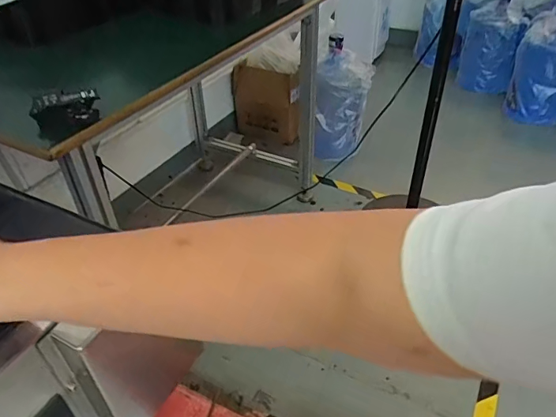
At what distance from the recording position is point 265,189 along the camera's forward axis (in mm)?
1669

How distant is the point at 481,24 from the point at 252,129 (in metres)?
1.28

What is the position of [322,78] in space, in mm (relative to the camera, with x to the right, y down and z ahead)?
(163, -473, 1606)

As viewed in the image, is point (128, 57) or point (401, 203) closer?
point (128, 57)

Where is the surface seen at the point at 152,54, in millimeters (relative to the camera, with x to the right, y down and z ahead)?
(-289, -354, 1017)

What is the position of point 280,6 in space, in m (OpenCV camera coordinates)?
(0.007, -0.526, 1.150)

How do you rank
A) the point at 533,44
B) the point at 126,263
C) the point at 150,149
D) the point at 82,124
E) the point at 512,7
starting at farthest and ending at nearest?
the point at 512,7
the point at 533,44
the point at 150,149
the point at 82,124
the point at 126,263

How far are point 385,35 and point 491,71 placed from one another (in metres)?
0.71

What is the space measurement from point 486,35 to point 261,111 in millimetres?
1245

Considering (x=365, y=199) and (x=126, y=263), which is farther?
(x=365, y=199)

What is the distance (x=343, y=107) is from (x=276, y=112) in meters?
0.34

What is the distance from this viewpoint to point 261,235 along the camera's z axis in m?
0.26

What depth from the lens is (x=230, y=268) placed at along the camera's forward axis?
0.817 feet

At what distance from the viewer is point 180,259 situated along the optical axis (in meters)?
0.25

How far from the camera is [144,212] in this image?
1559mm

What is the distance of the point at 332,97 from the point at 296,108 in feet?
0.90

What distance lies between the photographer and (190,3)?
3.373 feet

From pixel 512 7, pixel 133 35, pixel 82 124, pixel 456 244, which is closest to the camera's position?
pixel 456 244

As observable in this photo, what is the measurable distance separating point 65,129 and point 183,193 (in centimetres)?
117.3

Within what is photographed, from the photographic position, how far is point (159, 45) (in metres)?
1.01

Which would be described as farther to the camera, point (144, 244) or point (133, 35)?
point (133, 35)

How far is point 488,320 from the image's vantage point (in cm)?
18.3

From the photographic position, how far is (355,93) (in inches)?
66.78
